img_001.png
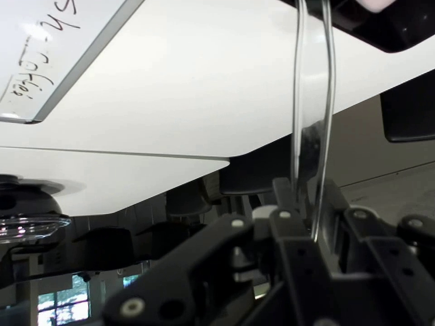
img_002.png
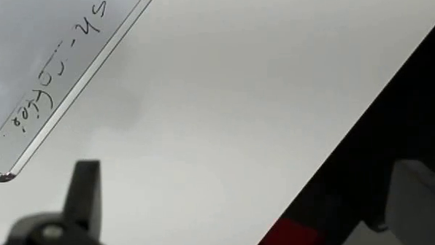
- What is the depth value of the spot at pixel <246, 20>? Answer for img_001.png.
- 13.6 in
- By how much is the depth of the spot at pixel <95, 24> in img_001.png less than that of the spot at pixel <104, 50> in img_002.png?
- 13.5 in
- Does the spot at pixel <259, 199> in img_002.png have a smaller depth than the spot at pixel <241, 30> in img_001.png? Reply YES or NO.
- NO
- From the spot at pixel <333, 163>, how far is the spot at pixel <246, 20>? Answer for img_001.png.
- 76.8 in
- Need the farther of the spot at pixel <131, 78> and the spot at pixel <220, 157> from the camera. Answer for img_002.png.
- The spot at pixel <220, 157>
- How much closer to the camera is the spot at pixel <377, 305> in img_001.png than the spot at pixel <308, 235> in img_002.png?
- 111.1 in
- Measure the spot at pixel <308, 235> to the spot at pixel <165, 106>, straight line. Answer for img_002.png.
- 90.5 in
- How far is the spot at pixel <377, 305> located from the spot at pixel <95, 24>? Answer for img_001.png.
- 13.0 in
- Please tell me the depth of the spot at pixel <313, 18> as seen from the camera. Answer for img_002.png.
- 32.2 in
